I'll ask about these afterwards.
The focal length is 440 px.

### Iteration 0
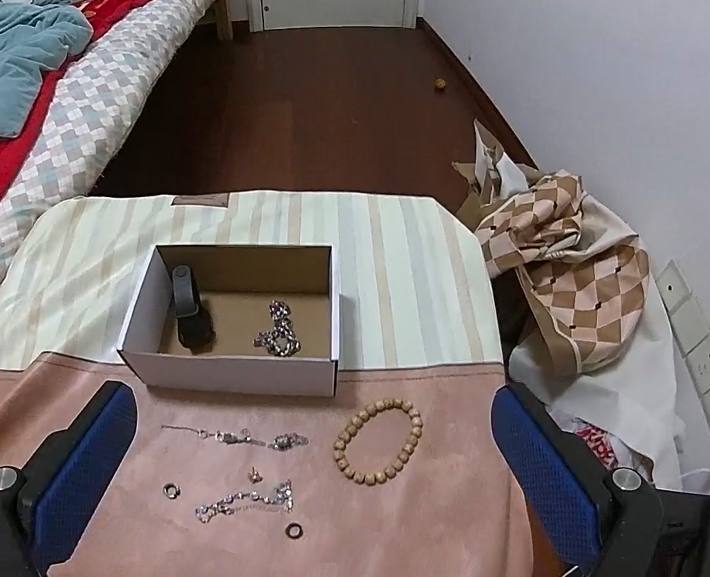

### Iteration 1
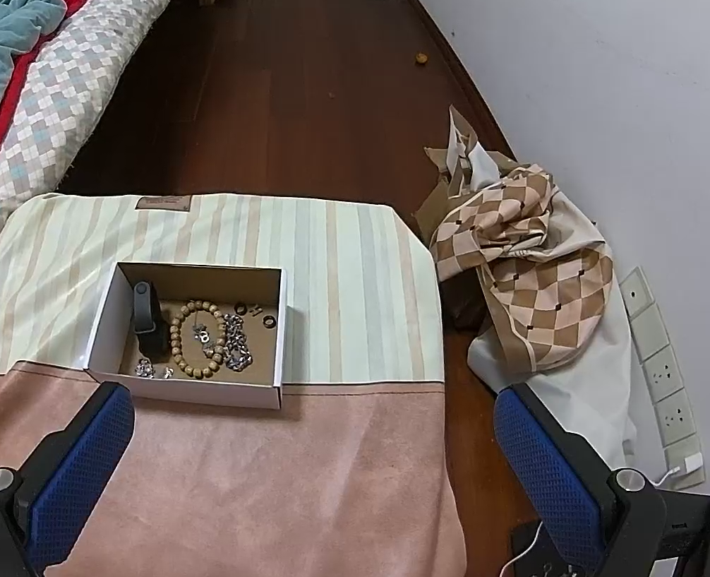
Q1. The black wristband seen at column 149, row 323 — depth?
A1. Approximately 38.9 centimetres.

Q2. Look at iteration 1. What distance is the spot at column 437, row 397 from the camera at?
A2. Estimated at 43.7 centimetres.

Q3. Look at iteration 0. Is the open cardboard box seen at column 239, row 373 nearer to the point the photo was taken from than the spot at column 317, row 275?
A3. Yes

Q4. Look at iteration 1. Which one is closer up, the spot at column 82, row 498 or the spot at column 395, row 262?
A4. The spot at column 82, row 498, by the look of it.

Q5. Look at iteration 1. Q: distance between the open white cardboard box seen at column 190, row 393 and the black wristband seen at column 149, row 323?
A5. Approximately 8.2 centimetres.

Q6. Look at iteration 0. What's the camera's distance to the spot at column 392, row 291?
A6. I'd say 45.8 centimetres.

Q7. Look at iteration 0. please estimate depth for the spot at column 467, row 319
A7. It's about 43.9 centimetres away.

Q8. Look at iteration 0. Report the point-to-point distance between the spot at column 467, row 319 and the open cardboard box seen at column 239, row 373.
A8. I'd say 23.4 centimetres.

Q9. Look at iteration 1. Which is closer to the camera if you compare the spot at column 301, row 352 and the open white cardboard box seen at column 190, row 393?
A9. Pretty sure it's the open white cardboard box seen at column 190, row 393.

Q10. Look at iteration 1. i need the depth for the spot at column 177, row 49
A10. Somewhere near 154.9 centimetres.

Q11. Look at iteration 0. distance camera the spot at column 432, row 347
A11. I'd say 42.0 centimetres.

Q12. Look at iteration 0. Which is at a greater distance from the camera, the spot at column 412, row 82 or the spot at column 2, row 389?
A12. My answer is the spot at column 412, row 82.

